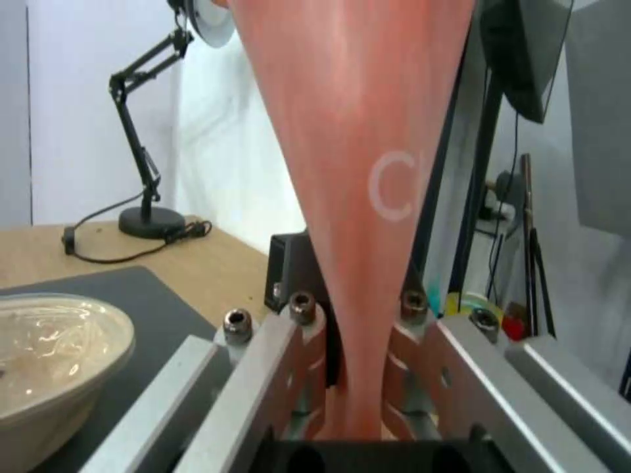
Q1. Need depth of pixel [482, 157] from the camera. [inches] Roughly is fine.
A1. ~41 inches

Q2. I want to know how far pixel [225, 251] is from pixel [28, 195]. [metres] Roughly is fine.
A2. ~0.66 metres

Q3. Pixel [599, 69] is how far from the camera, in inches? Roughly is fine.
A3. ~44 inches

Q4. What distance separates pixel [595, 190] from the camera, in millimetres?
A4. ~1294 millimetres

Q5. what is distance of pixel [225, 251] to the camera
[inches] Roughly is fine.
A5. ~29 inches

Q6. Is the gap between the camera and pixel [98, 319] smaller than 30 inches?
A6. yes

